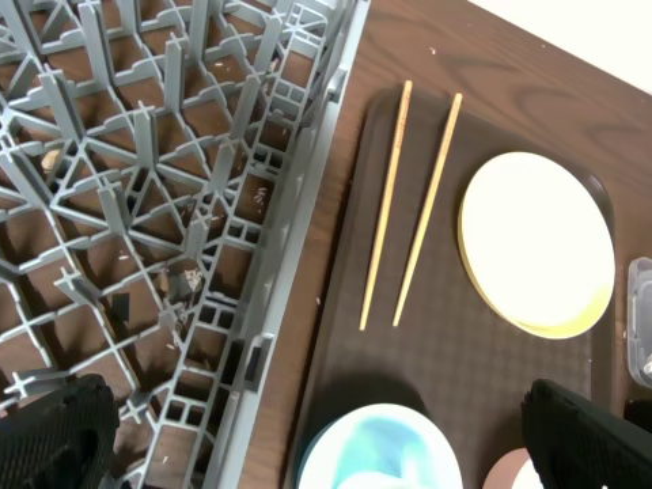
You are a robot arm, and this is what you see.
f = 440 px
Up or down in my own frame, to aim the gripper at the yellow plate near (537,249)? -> Down
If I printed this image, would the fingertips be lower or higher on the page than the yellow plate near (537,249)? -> Lower
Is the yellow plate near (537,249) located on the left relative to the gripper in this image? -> No
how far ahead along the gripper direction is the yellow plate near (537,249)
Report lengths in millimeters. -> 323 millimeters
